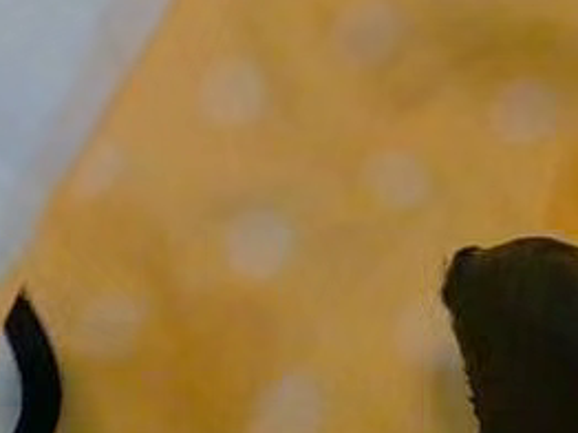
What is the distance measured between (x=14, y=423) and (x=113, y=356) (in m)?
0.02

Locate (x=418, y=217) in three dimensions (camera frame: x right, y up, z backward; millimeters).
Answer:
(21, 0, -155)

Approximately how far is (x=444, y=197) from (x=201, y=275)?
1.68 inches

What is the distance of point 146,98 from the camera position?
0.549 ft

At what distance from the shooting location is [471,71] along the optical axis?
0.527 feet

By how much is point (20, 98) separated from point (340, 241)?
0.07 metres

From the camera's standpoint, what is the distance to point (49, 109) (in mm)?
172

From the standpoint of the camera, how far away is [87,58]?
0.18 metres

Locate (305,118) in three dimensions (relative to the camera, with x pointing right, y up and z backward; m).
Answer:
(0.003, 0.018, -0.161)

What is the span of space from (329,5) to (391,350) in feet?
0.21

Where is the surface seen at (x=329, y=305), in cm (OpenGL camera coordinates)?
(0.6, -1.4, -15.0)

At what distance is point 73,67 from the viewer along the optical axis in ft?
0.58

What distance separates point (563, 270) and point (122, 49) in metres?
0.11

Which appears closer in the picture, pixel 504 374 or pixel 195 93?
pixel 504 374

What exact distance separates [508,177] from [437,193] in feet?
0.04

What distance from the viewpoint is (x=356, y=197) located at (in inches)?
6.17

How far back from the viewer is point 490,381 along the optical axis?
9.9 cm

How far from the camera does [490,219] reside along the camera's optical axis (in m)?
0.15

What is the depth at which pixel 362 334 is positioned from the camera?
0.489ft

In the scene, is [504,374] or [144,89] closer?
[504,374]

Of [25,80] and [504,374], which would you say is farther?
[25,80]
